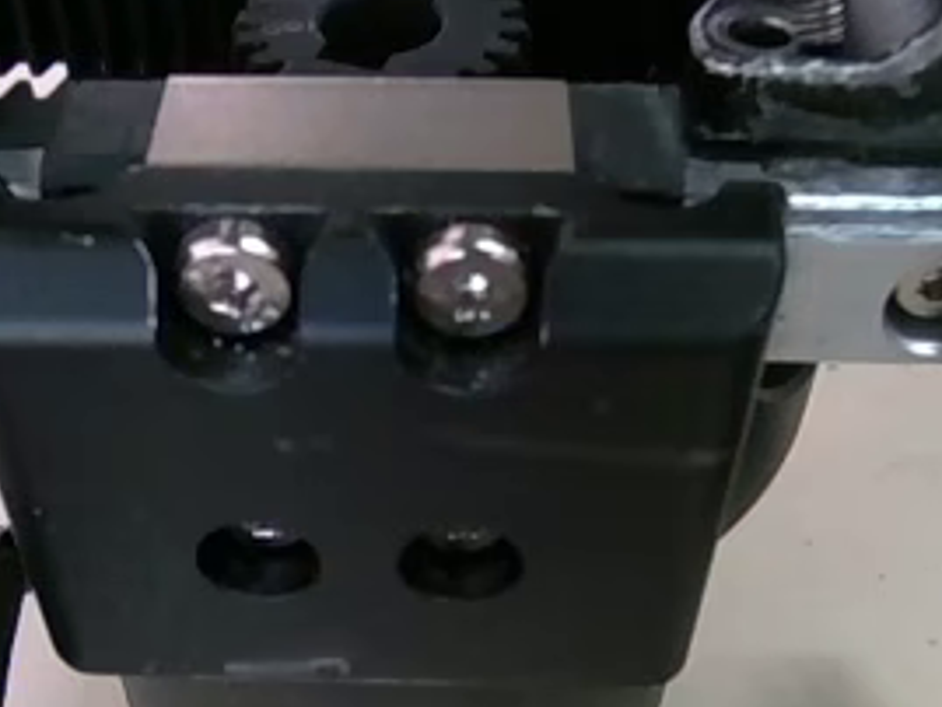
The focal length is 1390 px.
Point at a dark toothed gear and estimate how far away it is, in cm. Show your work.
Location: (365, 15)
Endpoints: (239, 15), (523, 15)
Apparent size = 523 - 239 = 284 px
True size ≈ 1.6 cm
Distance = focal length · true size / apparent size = 1390 · 1.6 / 284 = 7.8 cm
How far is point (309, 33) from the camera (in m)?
0.077
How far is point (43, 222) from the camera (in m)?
0.059
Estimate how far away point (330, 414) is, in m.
0.062
